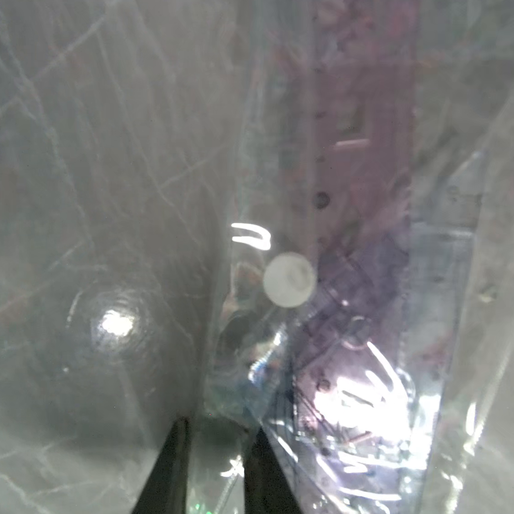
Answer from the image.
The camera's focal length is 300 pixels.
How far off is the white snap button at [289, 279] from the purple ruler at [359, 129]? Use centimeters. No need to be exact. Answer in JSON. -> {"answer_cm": 4}
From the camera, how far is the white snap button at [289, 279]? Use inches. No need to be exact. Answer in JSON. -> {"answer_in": 3}
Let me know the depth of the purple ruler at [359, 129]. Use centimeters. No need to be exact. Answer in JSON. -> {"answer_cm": 8}
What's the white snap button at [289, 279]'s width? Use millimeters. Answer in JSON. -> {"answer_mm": 15}
